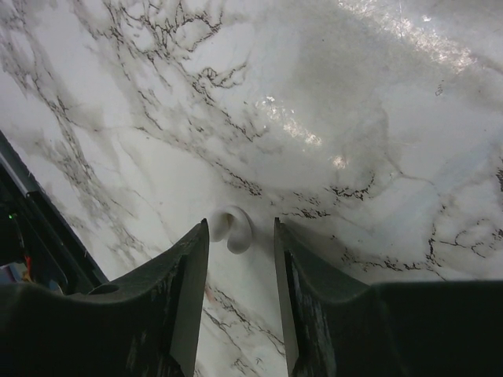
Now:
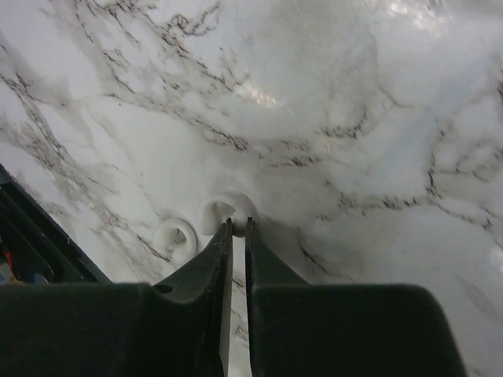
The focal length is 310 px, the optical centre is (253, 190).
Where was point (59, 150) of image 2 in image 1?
[87, 170]
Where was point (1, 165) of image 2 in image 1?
[32, 175]
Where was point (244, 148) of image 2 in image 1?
[258, 194]
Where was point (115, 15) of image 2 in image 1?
[152, 60]
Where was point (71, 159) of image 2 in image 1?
[97, 179]
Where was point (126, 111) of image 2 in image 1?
[152, 145]
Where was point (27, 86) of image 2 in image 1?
[66, 109]
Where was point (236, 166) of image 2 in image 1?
[249, 209]
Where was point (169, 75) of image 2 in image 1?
[195, 119]
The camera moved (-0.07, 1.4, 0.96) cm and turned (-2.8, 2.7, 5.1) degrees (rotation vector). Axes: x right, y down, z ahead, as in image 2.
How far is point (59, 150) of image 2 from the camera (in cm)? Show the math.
In image 1: (87, 170)
Lens distortion: small
Without the rotation = (87, 170) rotated by (2.8, -2.7, -5.1) degrees = (65, 170)
Shift in y = 170 - 150 = 20 px
Pixels from centre = 170 - 190 = -20 px
Depth = (focal length · move down - pixels from centre · move ahead) / shift = (310 · 1.4 - (-20) · 0.96) / 20 = (434 - (-19.2)) / 20 = 453.2 / 20 = 22.7 cm
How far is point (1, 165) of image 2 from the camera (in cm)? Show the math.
In image 1: (32, 175)
Lens distortion: small
Without the rotation = (32, 175) rotated by (2.8, -2.7, -5.1) degrees = (8, 180)
Shift in y = 180 - 165 = 15 px
Pixels from centre = 180 - 190 = -10 px
Depth = (focal length · move down - pixels from centre · move ahead) / shift = (310 · 1.4 - (-10) · 0.96) / 15 = (434 - (-9.6)) / 15 = 443.6 / 15 = 29.6 cm
